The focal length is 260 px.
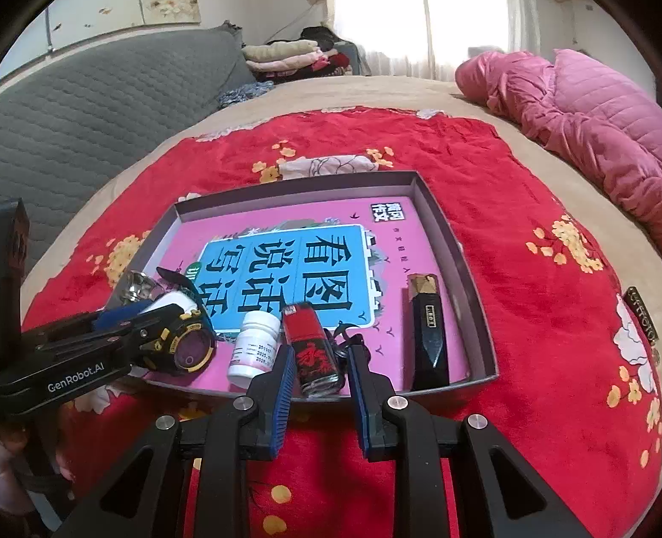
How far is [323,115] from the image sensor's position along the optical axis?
54.5cm

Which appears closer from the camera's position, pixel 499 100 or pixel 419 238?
pixel 419 238

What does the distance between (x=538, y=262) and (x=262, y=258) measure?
0.874 ft

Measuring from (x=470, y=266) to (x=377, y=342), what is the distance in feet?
0.363

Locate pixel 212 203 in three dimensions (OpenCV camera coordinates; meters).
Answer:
(-0.145, -0.082, 0.292)

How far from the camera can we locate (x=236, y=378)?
13.4 centimetres

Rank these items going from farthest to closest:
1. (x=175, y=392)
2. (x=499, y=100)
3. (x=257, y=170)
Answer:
(x=499, y=100) → (x=257, y=170) → (x=175, y=392)

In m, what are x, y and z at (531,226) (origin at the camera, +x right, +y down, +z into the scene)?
(0.235, -0.053, 0.239)

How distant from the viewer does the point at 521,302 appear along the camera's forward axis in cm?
17.5

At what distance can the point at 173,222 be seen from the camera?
11.41 inches

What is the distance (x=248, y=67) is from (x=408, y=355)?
1.980 meters

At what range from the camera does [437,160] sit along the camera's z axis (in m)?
0.348

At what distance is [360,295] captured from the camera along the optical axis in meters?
0.193

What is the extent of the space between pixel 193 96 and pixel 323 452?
138.1cm

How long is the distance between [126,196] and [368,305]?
1.784 feet

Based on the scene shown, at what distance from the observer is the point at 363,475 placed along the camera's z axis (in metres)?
0.113

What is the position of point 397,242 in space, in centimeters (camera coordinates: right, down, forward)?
(5.9, -2.4, 22.9)

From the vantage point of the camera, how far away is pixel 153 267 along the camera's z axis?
0.247 metres

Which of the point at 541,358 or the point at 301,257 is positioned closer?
the point at 541,358

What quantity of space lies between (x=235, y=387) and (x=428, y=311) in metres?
0.132

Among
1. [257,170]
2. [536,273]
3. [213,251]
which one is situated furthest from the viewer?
[257,170]

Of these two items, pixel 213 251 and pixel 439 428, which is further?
pixel 213 251

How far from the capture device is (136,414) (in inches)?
5.39
